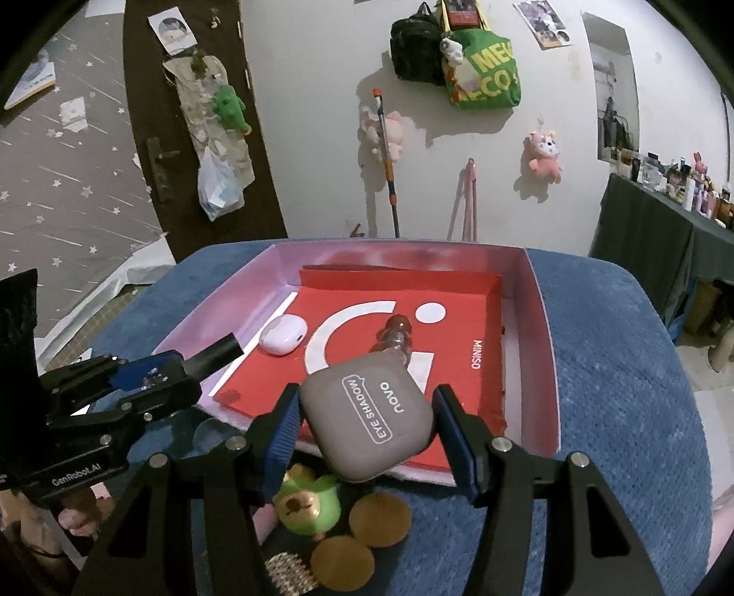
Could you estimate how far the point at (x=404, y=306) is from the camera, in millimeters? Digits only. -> 318
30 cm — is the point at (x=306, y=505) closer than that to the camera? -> Yes.
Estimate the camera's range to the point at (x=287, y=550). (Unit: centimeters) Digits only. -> 13.4
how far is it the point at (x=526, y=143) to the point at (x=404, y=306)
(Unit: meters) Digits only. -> 1.256
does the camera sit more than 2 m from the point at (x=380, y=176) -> No.
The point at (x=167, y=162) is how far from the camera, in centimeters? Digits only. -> 72.4
